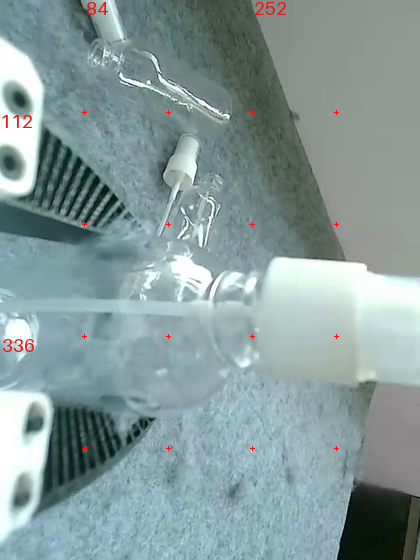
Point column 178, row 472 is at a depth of 29.5 centimetres.
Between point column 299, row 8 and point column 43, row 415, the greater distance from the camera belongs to point column 299, row 8.
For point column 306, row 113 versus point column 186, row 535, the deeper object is point column 306, row 113.
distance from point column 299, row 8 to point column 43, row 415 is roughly 44.8 centimetres
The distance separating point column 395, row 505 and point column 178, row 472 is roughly 101.9 centimetres.
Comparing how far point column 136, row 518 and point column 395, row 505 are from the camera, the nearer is point column 136, row 518.
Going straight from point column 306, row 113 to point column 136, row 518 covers 43.6 centimetres.
